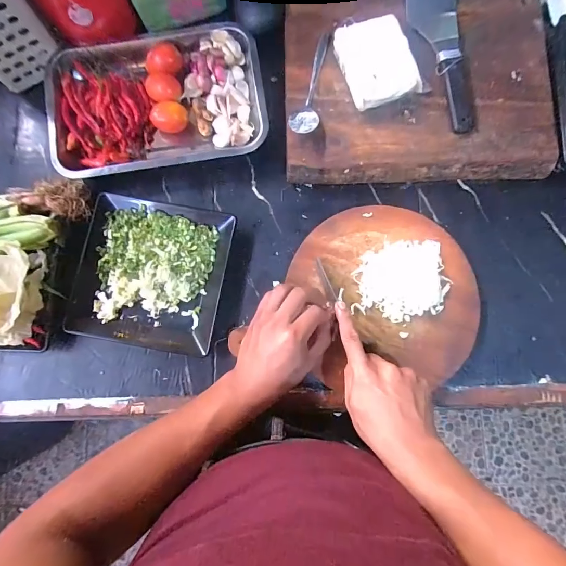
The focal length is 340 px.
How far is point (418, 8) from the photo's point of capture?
1.590 feet

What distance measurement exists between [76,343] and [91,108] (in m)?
0.33

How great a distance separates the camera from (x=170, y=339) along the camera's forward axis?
46.2 centimetres

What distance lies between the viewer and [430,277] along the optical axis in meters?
0.45

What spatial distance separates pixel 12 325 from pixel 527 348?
2.199 ft

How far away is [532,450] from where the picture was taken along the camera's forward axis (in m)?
1.19

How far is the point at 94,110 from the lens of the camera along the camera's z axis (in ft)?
1.59

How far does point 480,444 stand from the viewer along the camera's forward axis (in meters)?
1.20

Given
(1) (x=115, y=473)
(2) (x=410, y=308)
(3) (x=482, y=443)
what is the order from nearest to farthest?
(1) (x=115, y=473) → (2) (x=410, y=308) → (3) (x=482, y=443)

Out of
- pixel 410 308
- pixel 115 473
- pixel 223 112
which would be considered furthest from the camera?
pixel 223 112

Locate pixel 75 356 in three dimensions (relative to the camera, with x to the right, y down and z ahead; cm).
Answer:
(-28.2, 9.9, 45.7)

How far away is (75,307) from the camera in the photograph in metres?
0.46

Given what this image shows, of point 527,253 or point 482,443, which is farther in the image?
point 482,443

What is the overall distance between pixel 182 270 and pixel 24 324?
21.6cm

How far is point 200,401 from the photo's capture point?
38.6 cm

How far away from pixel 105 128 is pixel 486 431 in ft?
4.69

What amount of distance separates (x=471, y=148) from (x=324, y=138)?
20.5 cm

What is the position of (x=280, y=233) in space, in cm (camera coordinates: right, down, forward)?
(-0.3, -7.1, 48.7)

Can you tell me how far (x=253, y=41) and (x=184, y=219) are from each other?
0.28 m

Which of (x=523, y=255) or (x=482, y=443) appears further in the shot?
(x=482, y=443)

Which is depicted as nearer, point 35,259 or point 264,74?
point 35,259

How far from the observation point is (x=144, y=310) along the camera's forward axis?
46.2 centimetres

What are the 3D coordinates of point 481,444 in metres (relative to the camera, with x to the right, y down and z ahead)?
(0.704, 0.573, 1.196)
